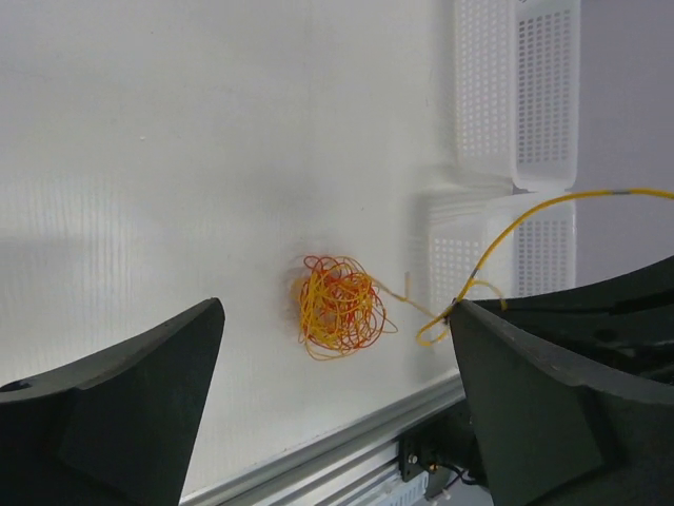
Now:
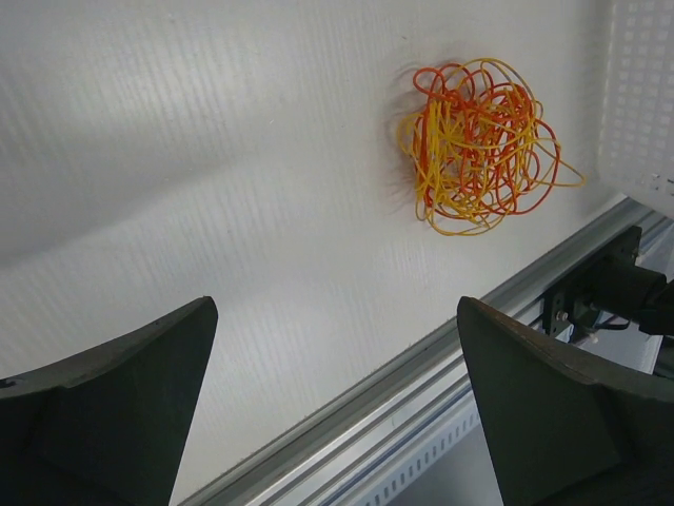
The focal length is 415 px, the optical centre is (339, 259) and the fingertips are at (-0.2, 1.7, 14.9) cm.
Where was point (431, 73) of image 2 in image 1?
[315, 259]
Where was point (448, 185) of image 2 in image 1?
[319, 324]
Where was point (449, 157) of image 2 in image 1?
[321, 308]
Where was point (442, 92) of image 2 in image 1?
[320, 270]
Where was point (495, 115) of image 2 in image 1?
[350, 287]
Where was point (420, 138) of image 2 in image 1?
[305, 293]
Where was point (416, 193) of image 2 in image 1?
[300, 327]
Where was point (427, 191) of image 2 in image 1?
[304, 323]
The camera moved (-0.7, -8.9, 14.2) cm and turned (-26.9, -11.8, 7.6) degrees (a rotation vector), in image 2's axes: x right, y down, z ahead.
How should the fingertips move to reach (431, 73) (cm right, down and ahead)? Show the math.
In image 1: (315, 259)
Lens distortion: small
Corrected for the turn = (315, 259) rotated by (26.9, 11.8, -7.6) degrees = (391, 45)
Shift in x = 391 − 431 = -40 px
Pixels from centre = 391 − 339 = 52 px
Depth = (focal length × move right − pixels from centre × move ahead) / shift = (415 × (-0.7) − 52 × 14.2) / (-40) = (-290.5 − 738.4) / (-40) = -1028.9 / (-40) = 25.7 cm
Right of the camera ≈ 5.8 cm
Down from the camera ≈ -11.7 cm
Offset = (right, down, depth) − fingertips = (5.8, -11.7, 25.7) − (-0.2, 1.7, 14.9) = (6.0, -13.4, 10.8) cm
Between the fingers? no
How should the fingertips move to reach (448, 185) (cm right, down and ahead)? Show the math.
In image 1: (319, 324)
Lens distortion: small
Corrected for the turn = (319, 324) rotated by (26.9, 11.8, -7.6) degrees = (403, 120)
Shift in y = 120 − 185 = -65 px
Pixels from centre = 120 − 259 = -139 px
Depth = (focal length × move down − pixels from centre × move ahead) / shift = (415 × (-8.9) − (-139) × 14.2) / (-65) = (-3693.5 − (-1973.8)) / (-65) = -1719.7 / (-65) = 26.5 cm
Right of the camera = (x − centre x) × depth / focal length = (448 − 339) × 26.5 / 415 = 7.0 cm
Down from the camera = (y − centre y) × depth / focal length = (185 − 259) × 26.5 / 415 = -4.7 cm
Offset = (right, down, depth) − fingertips = (7.0, -4.7, 26.5) − (-0.2, 1.7, 14.9) = (7.2, -6.4, 11.6) cm
Between the fingers? no
